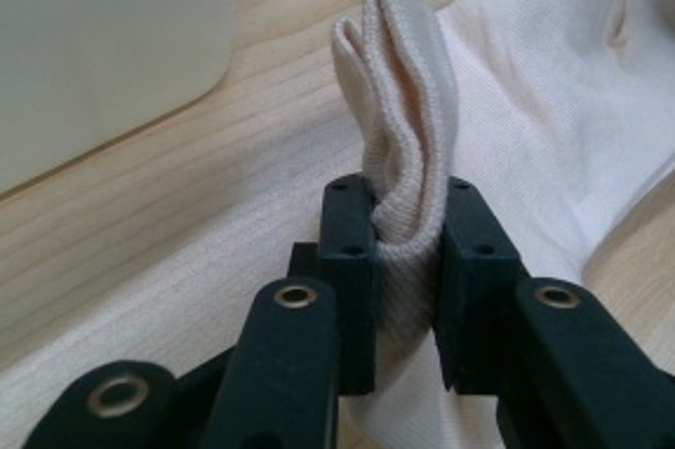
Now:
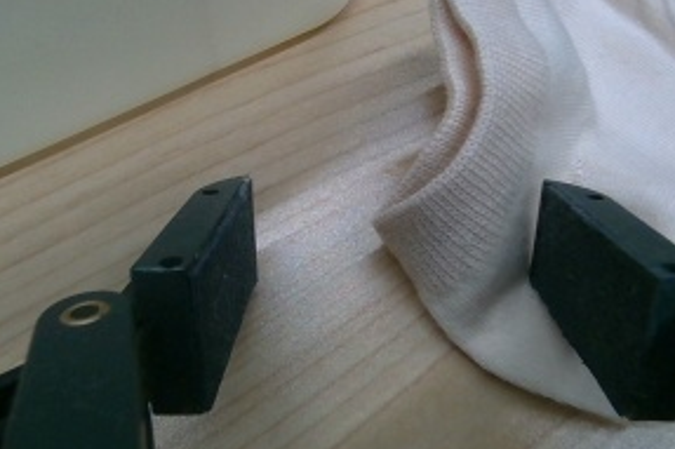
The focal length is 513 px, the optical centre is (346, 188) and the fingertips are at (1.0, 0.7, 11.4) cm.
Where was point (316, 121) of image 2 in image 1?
[196, 183]
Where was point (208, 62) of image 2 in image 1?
[97, 137]
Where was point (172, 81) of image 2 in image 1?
[65, 155]
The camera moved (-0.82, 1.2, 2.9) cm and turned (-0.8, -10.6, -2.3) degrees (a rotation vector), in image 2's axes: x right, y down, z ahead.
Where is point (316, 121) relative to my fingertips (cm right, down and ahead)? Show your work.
Same point in image 1: (196, 183)
Lens distortion: small
Corrected for the turn = (196, 183) rotated by (0.8, 10.6, 2.3) degrees = (295, 172)
Shift in y = 172 − 121 = 51 px
Pixels from centre = 172 − 188 = -16 px
Depth = (focal length × move down − pixels from centre × move ahead) ÷ shift = (513 × 1.2 − (-16) × 2.9) ÷ 51 = (615.6 − (-46.4)) ÷ 51 = 662 ÷ 51 = 13.0 cm
Right of the camera = (x − centre x) × depth ÷ focal length = (316 − 346) × 13.0 ÷ 513 = -0.8 cm
Down from the camera = (y − centre y) × depth ÷ focal length = (121 − 188) × 13.0 ÷ 513 = -1.7 cm
From the fingertips = (right, down, depth) − fingertips = (-0.8, -1.7, 13.0) − (1.0, 0.7, 11.4) = (-1.8, -2.4, 1.6) cm
Between the fingers? no
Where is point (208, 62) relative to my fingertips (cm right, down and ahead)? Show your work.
Same point in image 1: (97, 137)
Lens distortion: small
Corrected for the turn = (97, 137) rotated by (0.8, 10.6, 2.3) degrees = (208, 126)
Shift in y = 126 − 62 = 64 px
Pixels from centre = 126 − 188 = -62 px
Depth = (focal length × move down − pixels from centre × move ahead) ÷ shift = (513 × 1.2 − (-62) × 2.9) ÷ 64 = (615.6 − (-179.8)) ÷ 64 = 795.4 ÷ 64 = 12.4 cm
Right of the camera = (x − centre x) × depth ÷ focal length = (208 − 346) × 12.4 ÷ 513 = -3.3 cm
Down from the camera = (y − centre y) × depth ÷ focal length = (62 − 188) × 12.4 ÷ 513 = -3.0 cm
From the fingertips = (right, down, depth) − fingertips = (-3.3, -3.0, 12.4) − (1.0, 0.7, 11.4) = (-4.3, -3.7, 1.0) cm
Between the fingers? no
